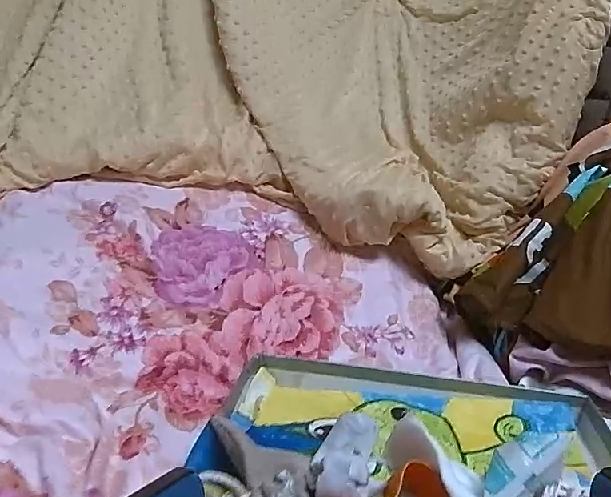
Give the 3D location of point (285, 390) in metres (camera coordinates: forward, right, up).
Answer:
(0.576, -0.021, -0.138)

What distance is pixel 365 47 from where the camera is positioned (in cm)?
96.6

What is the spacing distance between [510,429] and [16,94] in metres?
0.758

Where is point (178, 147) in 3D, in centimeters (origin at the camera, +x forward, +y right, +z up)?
(73.6, -16.0, 12.8)

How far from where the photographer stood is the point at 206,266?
674mm

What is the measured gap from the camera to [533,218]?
28.94 inches

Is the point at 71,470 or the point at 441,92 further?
the point at 441,92

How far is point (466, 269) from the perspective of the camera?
73.7cm

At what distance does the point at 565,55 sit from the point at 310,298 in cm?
48.7

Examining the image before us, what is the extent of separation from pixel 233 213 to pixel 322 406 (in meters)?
0.282

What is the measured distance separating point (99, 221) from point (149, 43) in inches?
12.01

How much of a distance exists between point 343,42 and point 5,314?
2.225 ft

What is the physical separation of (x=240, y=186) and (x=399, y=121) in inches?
12.07

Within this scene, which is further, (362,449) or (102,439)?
(102,439)

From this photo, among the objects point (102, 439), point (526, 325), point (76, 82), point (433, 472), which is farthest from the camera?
point (76, 82)

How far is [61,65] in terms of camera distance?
0.753 metres

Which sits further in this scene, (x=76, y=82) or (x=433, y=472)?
(x=76, y=82)

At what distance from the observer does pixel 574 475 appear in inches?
15.68

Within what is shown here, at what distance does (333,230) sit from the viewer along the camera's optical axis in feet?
2.415

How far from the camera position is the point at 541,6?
2.539 feet

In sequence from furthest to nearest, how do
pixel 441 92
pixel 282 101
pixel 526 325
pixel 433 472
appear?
pixel 441 92, pixel 282 101, pixel 526 325, pixel 433 472

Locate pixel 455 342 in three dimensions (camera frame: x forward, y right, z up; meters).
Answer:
(0.708, 0.182, -0.113)

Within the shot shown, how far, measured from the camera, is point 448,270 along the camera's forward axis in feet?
2.439
